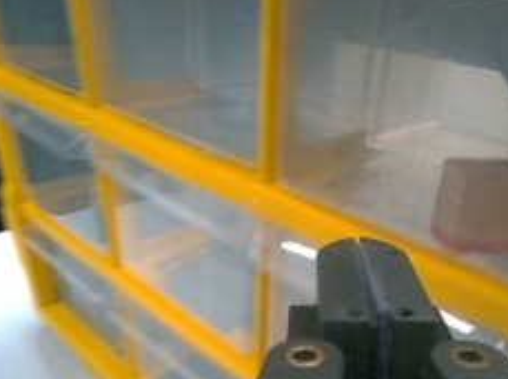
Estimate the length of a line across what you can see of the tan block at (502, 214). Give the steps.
Actual span ~ 2.4 cm
Opposite edges: (501, 252), (505, 161)
Span in the image = sqrt((505 - 501)**2 + (252 - 161)**2) = 91 px
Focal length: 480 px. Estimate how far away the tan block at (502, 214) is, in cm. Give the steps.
Distance from the camera = focal length * actual span / span in the image = 480 * 2.4 / 91 = 12.7 cm
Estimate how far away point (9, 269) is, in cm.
46.8
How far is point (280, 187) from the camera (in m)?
0.172
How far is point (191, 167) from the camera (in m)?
0.199
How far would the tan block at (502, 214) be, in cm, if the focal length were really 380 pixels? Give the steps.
Distance from the camera = focal length * actual span / span in the image = 380 * 2.4 / 91 = 10.0 cm
